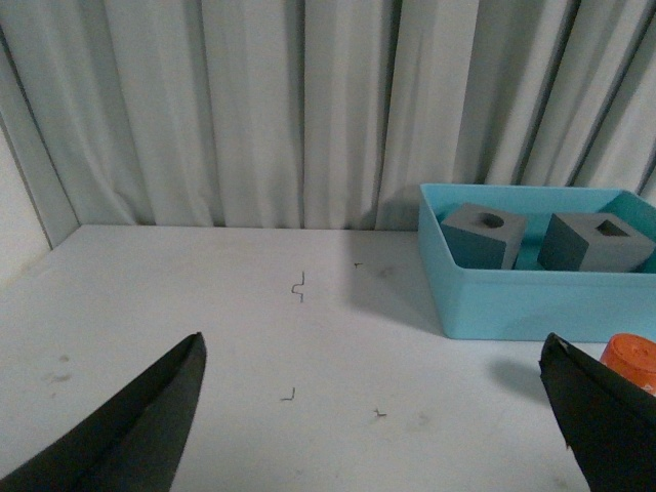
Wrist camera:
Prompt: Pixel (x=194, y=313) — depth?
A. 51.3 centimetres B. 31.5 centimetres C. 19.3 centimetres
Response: A.

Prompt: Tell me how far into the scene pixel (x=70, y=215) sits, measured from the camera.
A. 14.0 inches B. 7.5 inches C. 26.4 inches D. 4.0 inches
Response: C.

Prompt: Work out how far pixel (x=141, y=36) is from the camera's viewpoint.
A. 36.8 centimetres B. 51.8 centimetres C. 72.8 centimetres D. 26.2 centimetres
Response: B.

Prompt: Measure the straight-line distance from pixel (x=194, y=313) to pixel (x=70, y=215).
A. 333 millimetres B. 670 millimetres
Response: A.

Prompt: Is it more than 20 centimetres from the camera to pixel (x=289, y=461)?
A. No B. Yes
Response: B.

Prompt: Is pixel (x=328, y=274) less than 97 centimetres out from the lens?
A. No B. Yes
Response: B.

